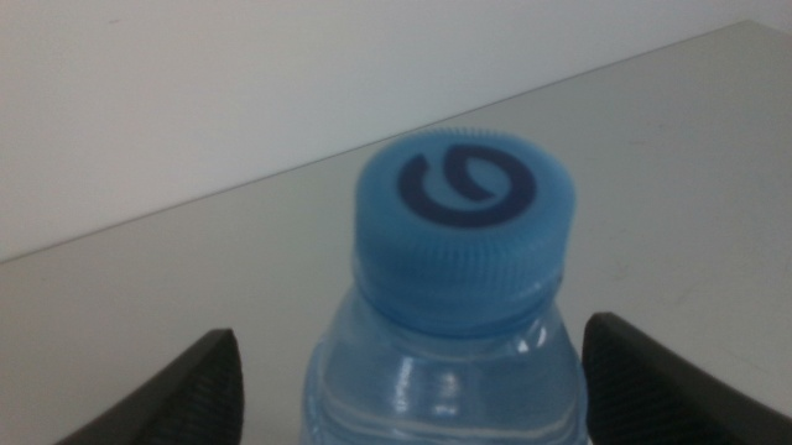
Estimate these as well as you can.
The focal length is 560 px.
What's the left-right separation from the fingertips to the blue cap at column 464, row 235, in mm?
39 millimetres right
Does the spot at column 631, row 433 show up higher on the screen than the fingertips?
No
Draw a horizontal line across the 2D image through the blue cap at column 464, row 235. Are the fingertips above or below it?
Below
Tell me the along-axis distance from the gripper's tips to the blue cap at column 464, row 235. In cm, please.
About 22.2 centimetres
